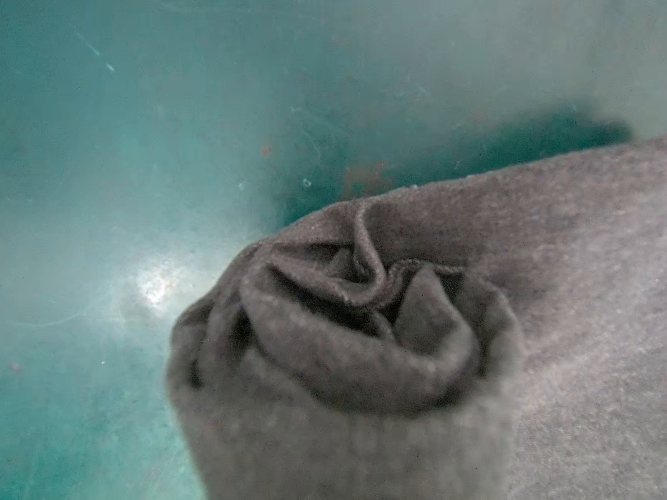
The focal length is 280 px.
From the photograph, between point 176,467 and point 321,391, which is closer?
point 321,391

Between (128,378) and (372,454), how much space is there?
0.111 m

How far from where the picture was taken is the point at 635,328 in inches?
3.54

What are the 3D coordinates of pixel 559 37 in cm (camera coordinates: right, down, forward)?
(7.3, -6.5, 8.5)

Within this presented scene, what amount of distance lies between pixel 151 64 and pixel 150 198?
0.038 metres

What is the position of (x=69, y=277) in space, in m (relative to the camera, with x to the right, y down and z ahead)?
(-0.094, 0.009, 0.105)

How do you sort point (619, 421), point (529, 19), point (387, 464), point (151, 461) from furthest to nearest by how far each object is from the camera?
point (151, 461), point (619, 421), point (529, 19), point (387, 464)

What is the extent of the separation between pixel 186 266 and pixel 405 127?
0.090 meters

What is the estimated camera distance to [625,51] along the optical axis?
0.283 feet

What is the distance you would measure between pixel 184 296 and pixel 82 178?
0.048m

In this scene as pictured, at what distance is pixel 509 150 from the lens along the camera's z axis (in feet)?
0.314

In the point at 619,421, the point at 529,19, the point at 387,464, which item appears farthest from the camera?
the point at 619,421

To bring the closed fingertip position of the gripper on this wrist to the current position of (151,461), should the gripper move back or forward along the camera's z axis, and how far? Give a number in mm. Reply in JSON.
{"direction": "forward", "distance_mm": 37}

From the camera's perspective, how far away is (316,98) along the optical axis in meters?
0.090

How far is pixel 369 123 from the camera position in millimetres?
92

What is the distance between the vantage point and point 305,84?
88 millimetres

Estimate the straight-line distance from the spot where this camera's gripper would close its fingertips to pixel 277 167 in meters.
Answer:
0.079

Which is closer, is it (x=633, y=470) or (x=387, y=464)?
(x=387, y=464)

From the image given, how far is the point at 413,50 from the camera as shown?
0.086 metres

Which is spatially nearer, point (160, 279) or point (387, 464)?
point (387, 464)

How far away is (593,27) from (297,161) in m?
0.105

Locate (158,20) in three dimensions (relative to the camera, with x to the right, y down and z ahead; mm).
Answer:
(-50, -62, 83)

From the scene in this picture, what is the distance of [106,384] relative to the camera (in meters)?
0.120

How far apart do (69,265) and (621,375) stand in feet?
0.671

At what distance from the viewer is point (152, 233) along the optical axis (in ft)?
0.334

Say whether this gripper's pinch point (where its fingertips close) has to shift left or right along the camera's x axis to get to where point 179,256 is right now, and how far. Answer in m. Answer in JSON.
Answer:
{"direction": "left", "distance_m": 0.061}

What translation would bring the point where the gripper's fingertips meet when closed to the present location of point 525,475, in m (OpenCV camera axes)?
(0.073, 0.038, 0.016)
